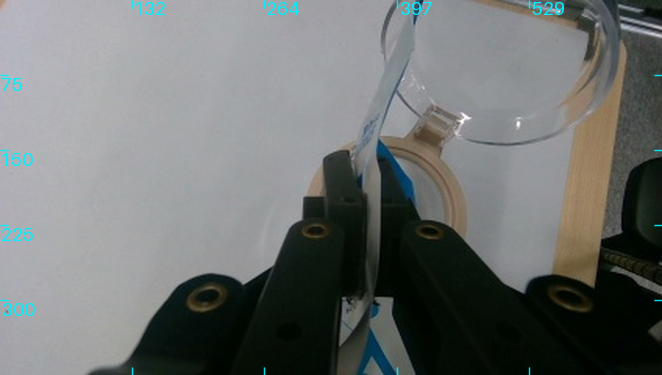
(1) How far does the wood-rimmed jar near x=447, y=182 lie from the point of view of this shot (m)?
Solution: 0.17
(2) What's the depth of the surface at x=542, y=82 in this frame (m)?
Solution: 0.29
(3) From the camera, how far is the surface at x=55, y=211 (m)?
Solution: 0.26
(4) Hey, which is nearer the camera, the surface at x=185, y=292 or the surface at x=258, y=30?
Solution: surface at x=185, y=292
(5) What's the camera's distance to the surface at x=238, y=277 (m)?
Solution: 0.25
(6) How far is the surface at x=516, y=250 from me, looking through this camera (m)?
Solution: 0.26
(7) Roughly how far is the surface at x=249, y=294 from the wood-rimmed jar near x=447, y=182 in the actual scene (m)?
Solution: 0.13
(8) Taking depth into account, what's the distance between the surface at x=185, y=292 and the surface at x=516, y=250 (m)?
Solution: 0.26
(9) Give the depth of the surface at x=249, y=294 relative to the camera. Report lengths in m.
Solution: 0.07
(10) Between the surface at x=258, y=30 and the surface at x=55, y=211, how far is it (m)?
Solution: 0.22
